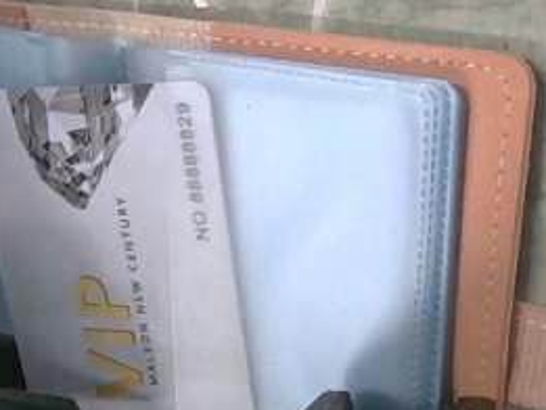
Estimate how far from the lens the spot at pixel (281, 394) is. A rough figure will do. -> Around 6 inches.
Estimate how far from the lens the spot at pixel (492, 7) is. A rough figure will do. -> Around 5 inches.
Estimate how far from the lens the spot at pixel (212, 352) is. A rough figure will do. -> Around 6 inches.
Estimate how far from the lens the spot at pixel (210, 218) is. A rough figure will do. -> Around 6 inches.
Estimate how far from the lens the spot at pixel (321, 172) is. A rough figure will do. -> Around 6 inches.
